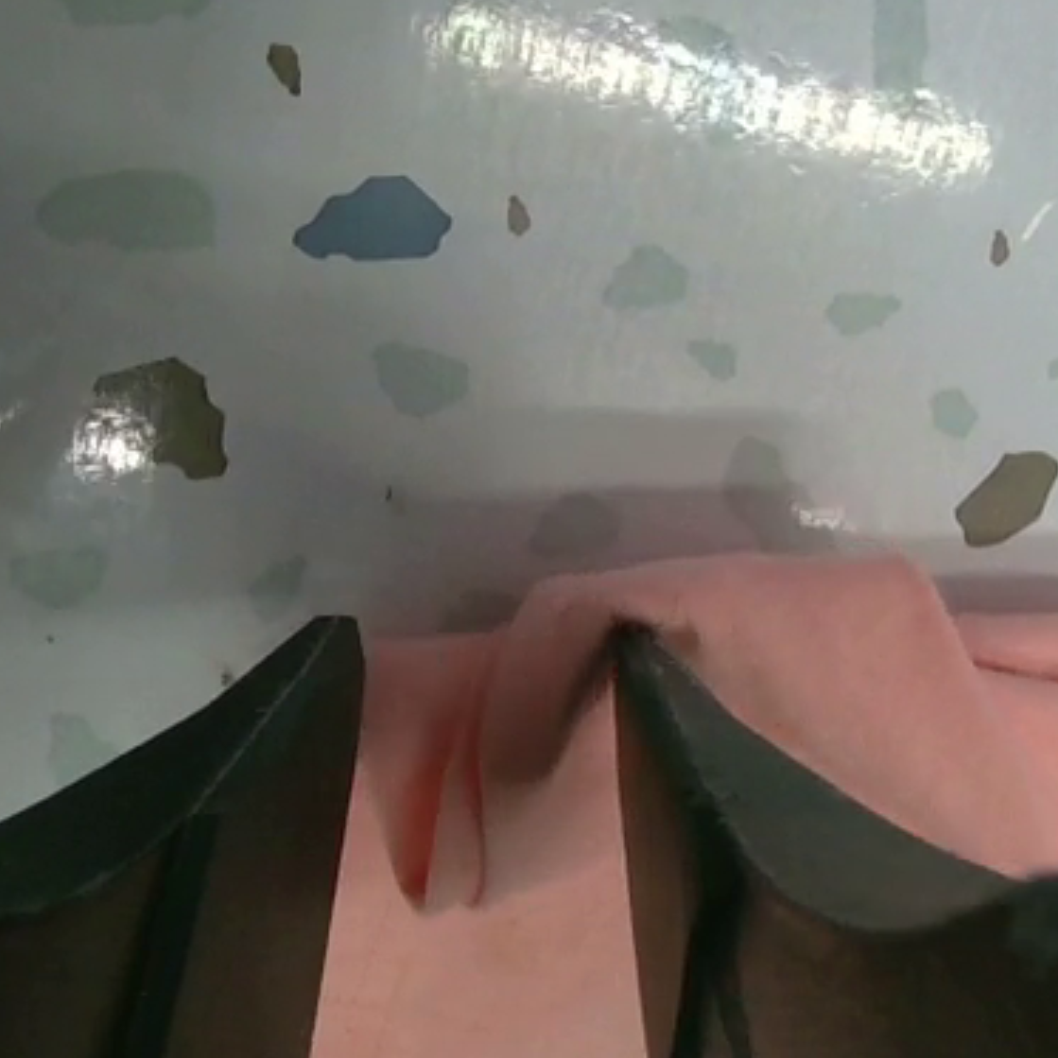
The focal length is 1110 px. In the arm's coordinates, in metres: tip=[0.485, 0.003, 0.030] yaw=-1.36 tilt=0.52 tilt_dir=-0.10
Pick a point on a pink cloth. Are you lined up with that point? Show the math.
Pink cloth: at (1028, 741)
Spot straight below the gripper: (467, 580)
Error right in the picture ≈ 0.092 m
Error up in the picture ≈ -0.031 m
Picture right, in the arm's axes = (cos(yaw), sin(yaw)) = (cos(-1.36), sin(-1.36)) = (0.209, -0.978)
Picture up, in the arm's axes = (-sin(yaw), cos(yaw)) = (0.978, 0.209)
Move = error right × picture right + error up × picture up = 0.092 × (0.209, -0.978) + (-0.031) × (0.978, 0.209) = (-0.011, -0.096) m
Goal = tip + move = (0.485, 0.003) + (-0.011, -0.096) = (0.474, -0.093) m
Length of the move = √((-0.011)² + (-0.096)²) = 0.097 m
Lined up (within 0.02 m)? 0.097 ≥ 0.02, so no
